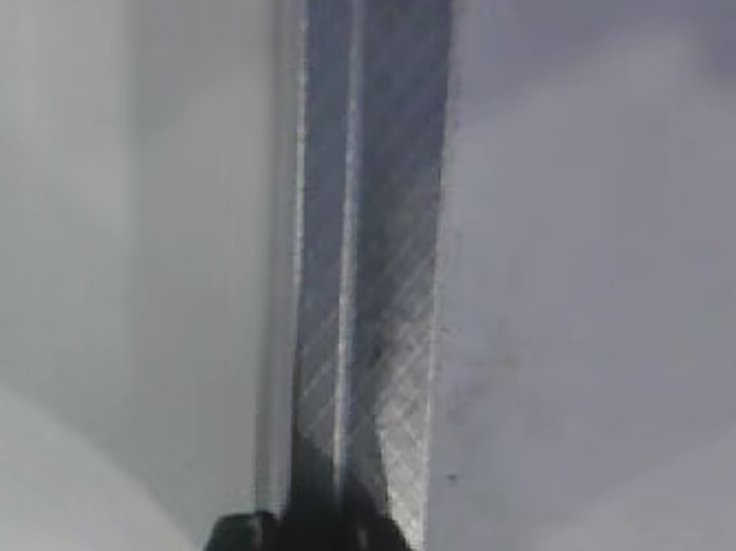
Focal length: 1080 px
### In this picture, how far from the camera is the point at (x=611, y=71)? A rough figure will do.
roughly 110 mm

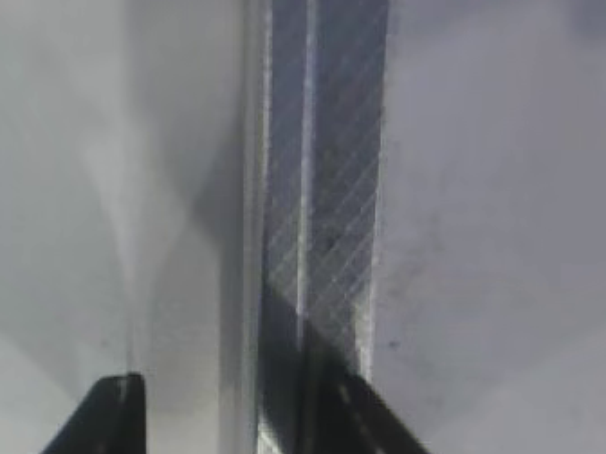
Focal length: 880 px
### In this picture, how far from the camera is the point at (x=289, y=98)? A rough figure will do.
roughly 112 mm

